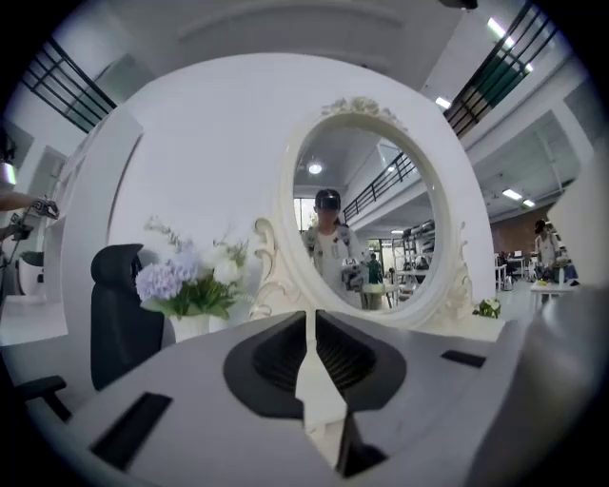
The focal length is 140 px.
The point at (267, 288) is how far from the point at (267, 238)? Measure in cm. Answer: 9.9 cm
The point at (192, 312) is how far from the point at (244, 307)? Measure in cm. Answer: 10.1 cm
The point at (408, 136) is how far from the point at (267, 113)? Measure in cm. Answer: 45.3 cm
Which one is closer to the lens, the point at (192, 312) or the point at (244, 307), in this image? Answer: the point at (192, 312)
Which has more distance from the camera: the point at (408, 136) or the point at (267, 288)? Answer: the point at (408, 136)
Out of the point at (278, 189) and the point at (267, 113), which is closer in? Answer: the point at (278, 189)
